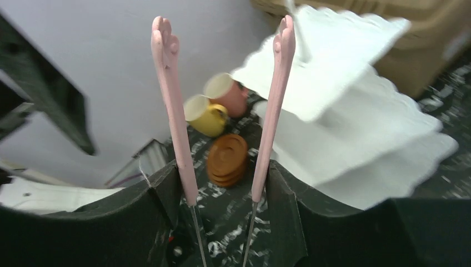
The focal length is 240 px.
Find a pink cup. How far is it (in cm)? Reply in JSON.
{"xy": [228, 93], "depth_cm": 58.1}
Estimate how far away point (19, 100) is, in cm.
19.6
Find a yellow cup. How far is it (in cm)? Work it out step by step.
Location: (204, 116)
Edges: (197, 130), (211, 103)
Size in the image = √((211 - 197)² + (130 - 103)²) = 30 px
True size ≈ 8.0 cm
Depth = focal length × true size / size in the image = 240 × 8.0 / 30 = 64.0 cm
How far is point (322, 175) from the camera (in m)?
0.320
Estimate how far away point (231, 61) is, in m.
0.758
